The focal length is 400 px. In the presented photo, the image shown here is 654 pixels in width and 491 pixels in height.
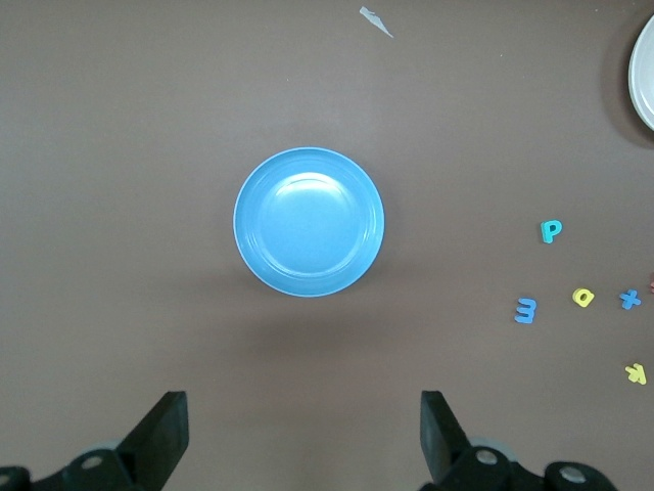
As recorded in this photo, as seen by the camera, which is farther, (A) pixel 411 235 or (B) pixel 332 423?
(B) pixel 332 423

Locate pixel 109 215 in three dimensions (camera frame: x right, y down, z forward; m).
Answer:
(-0.295, -0.046, 0.527)

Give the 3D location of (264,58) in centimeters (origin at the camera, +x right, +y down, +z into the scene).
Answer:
(-8.5, -24.6, 50.7)

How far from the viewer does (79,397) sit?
0.56 metres

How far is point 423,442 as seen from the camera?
14.3 cm

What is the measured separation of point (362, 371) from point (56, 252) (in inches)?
17.88

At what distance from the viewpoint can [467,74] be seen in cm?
52.3

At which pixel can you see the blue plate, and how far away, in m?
(309,221), 0.538 m

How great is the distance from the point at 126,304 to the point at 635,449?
2.645 feet

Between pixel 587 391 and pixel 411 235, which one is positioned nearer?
pixel 411 235

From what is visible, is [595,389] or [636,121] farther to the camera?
[595,389]

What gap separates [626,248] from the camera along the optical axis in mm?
573

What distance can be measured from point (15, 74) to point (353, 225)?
46.8 cm

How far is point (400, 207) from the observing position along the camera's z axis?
0.55 meters

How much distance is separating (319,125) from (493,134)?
23.7 cm

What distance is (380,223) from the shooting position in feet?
1.73

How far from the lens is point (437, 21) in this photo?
1.677ft

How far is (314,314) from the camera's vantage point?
562 mm
